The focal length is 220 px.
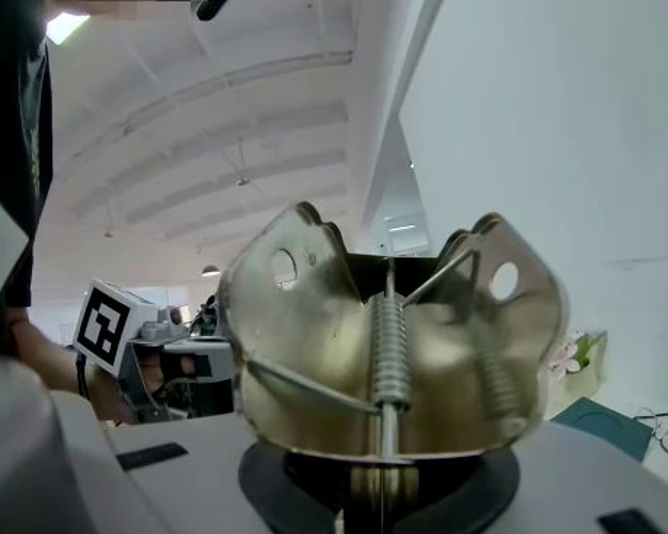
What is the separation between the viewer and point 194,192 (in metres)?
4.699

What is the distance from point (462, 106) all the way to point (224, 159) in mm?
4317

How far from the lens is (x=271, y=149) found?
374.3 cm

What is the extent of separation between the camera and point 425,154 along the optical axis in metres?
1.034

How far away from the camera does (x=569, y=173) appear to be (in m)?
0.293

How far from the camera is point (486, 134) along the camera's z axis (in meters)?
0.544

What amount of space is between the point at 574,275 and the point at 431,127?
919 millimetres

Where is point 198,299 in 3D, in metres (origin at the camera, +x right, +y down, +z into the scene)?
(-4.266, 0.946, 6.613)

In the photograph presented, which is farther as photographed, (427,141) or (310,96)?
(310,96)

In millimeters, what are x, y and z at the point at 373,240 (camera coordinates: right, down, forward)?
(888, -609, 4972)

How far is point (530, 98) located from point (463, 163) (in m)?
0.386

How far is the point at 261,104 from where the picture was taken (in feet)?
8.884

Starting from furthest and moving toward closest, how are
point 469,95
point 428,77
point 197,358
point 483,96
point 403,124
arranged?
point 403,124 → point 428,77 → point 469,95 → point 483,96 → point 197,358

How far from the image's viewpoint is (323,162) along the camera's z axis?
454.5 centimetres

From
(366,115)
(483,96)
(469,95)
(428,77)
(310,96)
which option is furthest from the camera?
(310,96)

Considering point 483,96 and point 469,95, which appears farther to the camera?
point 469,95

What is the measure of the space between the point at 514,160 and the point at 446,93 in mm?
488

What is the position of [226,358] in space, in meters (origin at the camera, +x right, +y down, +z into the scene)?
(-0.098, 0.079, 0.184)

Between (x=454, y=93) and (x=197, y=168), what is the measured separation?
4.611 metres

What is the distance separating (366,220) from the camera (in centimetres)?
404.5

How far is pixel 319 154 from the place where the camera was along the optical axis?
13.896 ft

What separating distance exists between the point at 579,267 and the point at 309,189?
19.041 feet

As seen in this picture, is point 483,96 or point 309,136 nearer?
point 483,96
